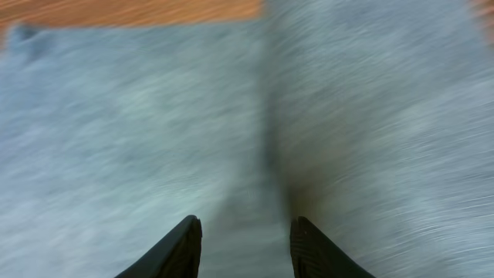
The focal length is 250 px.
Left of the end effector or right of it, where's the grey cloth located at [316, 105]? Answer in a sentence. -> With respect to the fingers, the grey cloth located at [316, 105] is located on the right.
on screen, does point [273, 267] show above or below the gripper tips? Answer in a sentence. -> Point [273, 267] appears below the gripper tips in the picture.
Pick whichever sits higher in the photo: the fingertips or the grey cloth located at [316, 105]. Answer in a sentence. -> In the photo, the grey cloth located at [316, 105] appears higher than the fingertips.
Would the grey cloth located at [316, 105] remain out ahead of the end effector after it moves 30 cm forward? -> no
